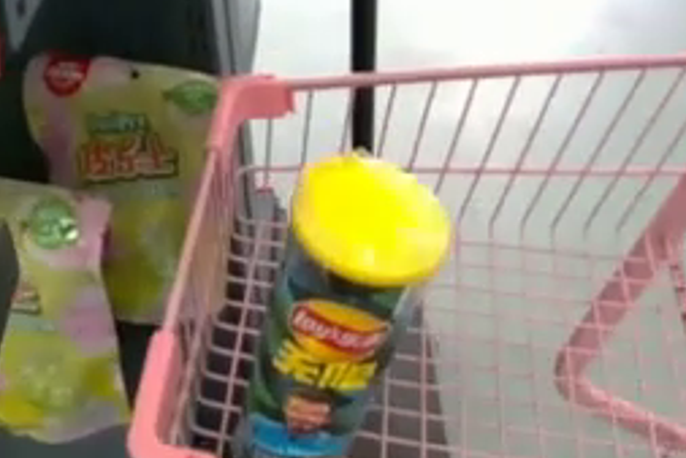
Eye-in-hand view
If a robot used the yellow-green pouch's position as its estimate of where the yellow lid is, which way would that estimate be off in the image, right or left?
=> left
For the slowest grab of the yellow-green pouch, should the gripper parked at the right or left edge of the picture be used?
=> right
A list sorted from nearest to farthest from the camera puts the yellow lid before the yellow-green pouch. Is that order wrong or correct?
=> correct
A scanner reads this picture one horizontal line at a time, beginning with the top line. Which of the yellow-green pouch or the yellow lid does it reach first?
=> the yellow-green pouch
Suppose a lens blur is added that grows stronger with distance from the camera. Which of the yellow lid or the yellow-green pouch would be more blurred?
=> the yellow-green pouch
